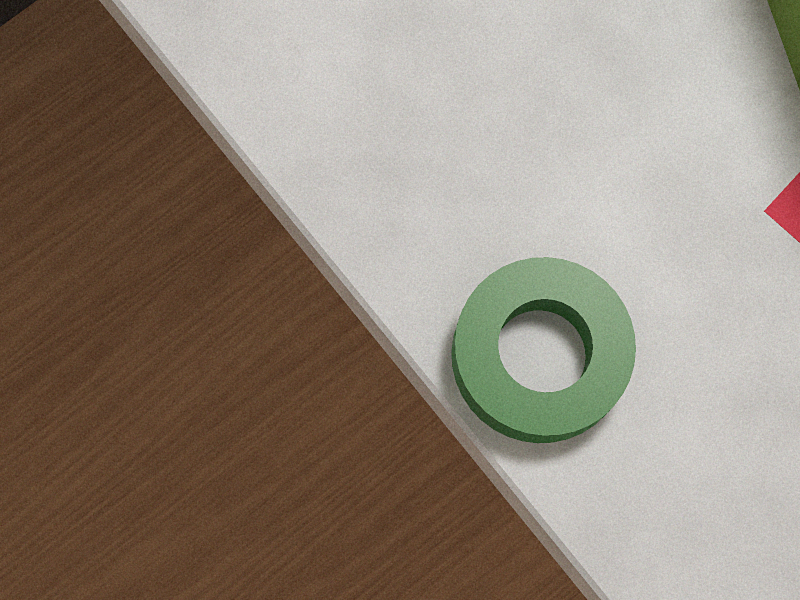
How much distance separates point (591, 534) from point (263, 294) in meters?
0.848

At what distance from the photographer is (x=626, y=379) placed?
0.651 m

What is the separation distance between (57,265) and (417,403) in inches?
11.61

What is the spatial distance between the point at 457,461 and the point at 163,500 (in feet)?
0.730

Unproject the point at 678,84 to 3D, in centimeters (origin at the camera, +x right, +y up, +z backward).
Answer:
(10.0, 7.7, -69.4)

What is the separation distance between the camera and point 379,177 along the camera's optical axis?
0.683 metres

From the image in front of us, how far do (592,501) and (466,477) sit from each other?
0.803m

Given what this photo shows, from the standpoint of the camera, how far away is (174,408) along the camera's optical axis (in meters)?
1.464

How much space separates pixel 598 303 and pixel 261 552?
827mm

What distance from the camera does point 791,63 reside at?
69.5 centimetres

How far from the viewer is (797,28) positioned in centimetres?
67.9

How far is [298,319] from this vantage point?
1.482 metres

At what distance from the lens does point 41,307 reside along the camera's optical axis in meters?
1.476

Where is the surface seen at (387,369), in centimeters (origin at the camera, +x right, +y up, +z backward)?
(-1.0, -5.3, -147.7)

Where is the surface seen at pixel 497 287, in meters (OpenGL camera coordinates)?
(0.033, 0.004, -0.656)

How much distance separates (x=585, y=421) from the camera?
64.8 cm

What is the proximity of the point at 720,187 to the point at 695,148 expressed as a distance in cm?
1.7

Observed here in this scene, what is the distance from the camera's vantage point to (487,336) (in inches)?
25.69
